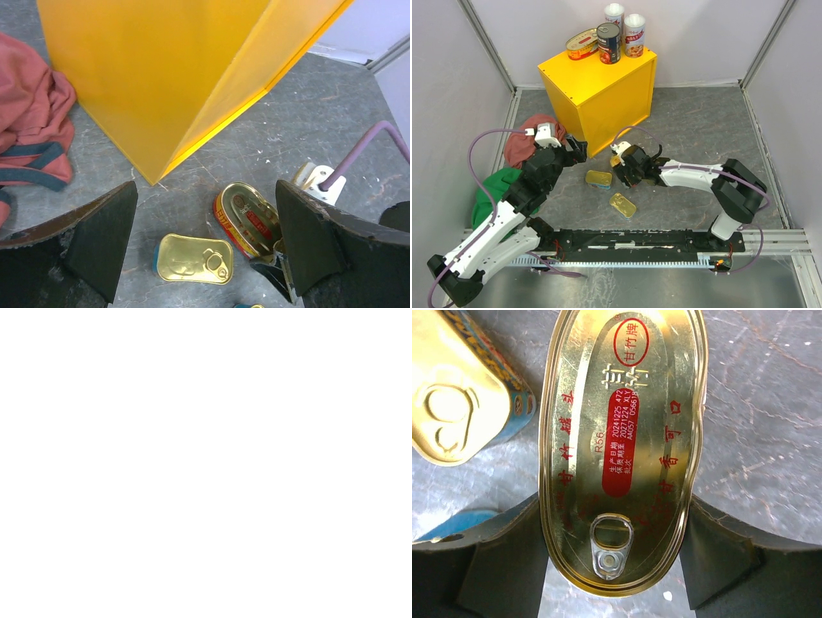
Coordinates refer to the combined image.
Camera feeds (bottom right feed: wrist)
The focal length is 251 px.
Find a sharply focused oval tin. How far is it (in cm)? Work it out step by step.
Pixel: (623, 438)
Opposite edges: (539, 445), (699, 456)
Apparent span = sqrt((699 - 539)^2 + (456 - 445)^2) = 160 px
Real span ≈ 7.3 cm
Depth = focal length * real span / apparent span = 251 * 7.3 / 160 = 11.5 cm
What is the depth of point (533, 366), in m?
0.16
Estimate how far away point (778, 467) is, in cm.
17.6
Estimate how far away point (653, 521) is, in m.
0.11
